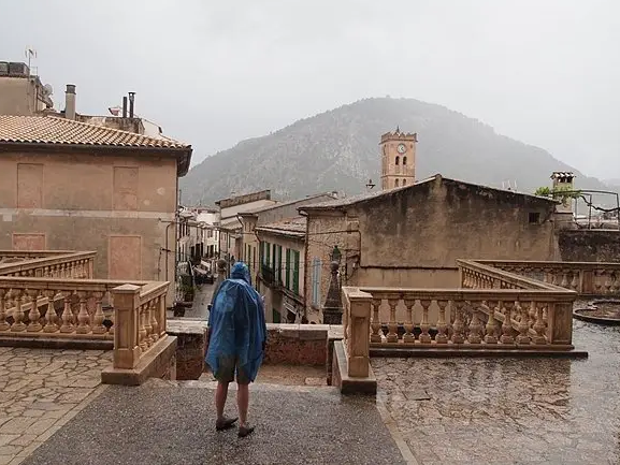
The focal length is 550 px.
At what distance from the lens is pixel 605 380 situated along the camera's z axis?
22.2 feet

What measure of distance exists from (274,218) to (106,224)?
1588 centimetres

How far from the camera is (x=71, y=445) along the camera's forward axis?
4.67 metres

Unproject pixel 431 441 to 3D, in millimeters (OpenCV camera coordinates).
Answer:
(1096, 1892, 4933)

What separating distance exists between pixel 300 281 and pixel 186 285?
65.1 ft

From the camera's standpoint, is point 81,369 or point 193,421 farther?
point 81,369

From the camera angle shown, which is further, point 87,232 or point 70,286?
point 87,232

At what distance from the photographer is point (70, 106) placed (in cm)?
2929

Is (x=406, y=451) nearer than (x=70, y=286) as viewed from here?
Yes

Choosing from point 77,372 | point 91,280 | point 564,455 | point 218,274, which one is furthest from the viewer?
point 218,274

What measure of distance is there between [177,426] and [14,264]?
5886mm

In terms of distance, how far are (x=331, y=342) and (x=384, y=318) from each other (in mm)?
8401

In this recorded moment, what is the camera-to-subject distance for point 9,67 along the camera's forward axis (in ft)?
92.0

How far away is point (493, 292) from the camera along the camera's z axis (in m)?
7.80

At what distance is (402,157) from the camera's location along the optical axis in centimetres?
6478

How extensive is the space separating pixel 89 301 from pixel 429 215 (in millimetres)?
11881

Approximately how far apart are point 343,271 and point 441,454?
43.6ft

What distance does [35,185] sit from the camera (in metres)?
19.0

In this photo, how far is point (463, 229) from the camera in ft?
58.6

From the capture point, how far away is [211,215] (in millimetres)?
78333

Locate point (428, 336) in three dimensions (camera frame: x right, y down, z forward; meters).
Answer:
(1.69, 1.49, 7.82)

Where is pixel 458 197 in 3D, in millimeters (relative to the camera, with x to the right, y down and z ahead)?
(4840, -1156, 17829)

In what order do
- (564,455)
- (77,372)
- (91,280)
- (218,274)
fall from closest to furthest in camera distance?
1. (564,455)
2. (77,372)
3. (91,280)
4. (218,274)
